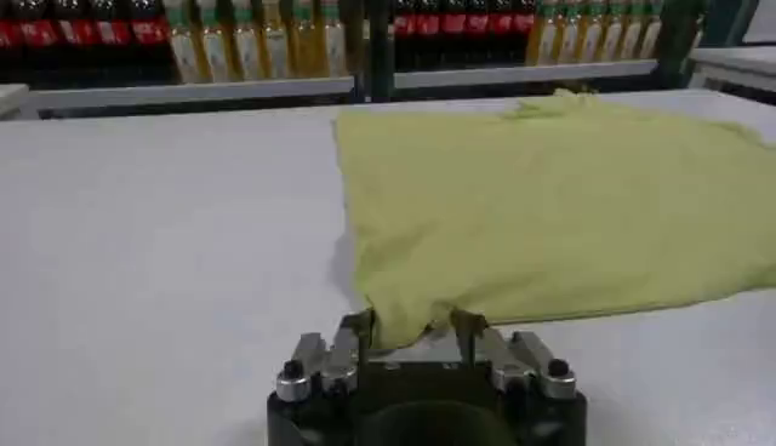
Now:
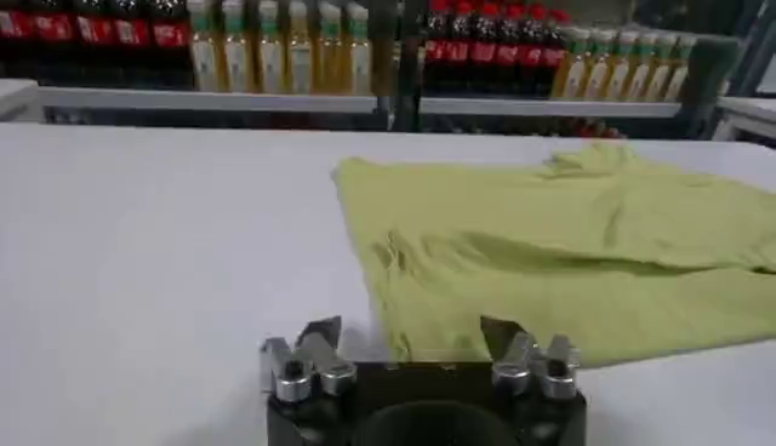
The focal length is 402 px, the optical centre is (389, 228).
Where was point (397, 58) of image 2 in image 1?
[367, 37]
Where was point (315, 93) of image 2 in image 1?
[294, 77]
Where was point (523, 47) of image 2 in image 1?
[493, 15]
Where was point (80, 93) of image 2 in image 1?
[70, 95]
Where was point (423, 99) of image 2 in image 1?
[397, 75]
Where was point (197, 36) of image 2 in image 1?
[175, 31]
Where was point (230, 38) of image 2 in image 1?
[207, 30]
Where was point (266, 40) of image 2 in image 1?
[241, 29]
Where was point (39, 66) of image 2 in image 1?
[29, 71]
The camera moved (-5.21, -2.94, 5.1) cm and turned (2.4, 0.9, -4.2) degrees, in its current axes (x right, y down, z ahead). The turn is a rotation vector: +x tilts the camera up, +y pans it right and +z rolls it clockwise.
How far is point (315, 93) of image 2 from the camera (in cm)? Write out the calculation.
Match in image 1: (294, 77)
Lens distortion: small
Corrected for the turn = (294, 77) rotated by (-2.4, -0.9, 4.2) degrees = (299, 89)
Parallax in x = 299 - 315 = -16 px
Pixels from centre = 299 - 389 = -90 px
Depth = (focal length × move right - pixels from centre × move ahead) / parallax = (402 × (-5.21) - (-90) × 5.1) / (-16) = (-2094.42 - (-459)) / (-16) = -1635.42 / (-16) = 102.2 cm
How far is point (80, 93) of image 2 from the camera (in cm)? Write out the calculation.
Match in image 1: (70, 95)
Lens distortion: small
Corrected for the turn = (70, 95) rotated by (-2.4, -0.9, 4.2) degrees = (74, 89)
Parallax in x = 74 - 80 = -6 px, too small to triangulate
Depth ≈ 84.8 cm
